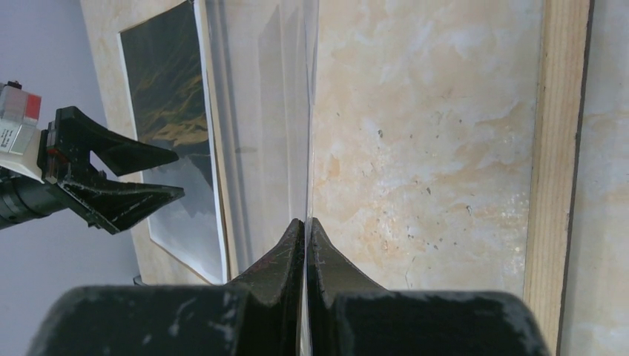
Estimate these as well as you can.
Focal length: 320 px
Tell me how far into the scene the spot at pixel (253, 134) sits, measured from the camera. Somewhere near 36.1 centimeters.
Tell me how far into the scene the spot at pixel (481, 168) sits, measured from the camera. Somewhere near 20.3 centimeters.
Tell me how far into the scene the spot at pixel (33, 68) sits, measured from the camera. Somewhere near 68.8 centimeters.
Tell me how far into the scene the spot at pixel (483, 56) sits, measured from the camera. Somewhere near 19.0 centimeters.
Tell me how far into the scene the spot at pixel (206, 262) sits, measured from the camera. Somewhere near 50.1 centimeters.
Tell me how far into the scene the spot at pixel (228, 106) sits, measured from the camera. Somewhere near 38.4 centimeters.
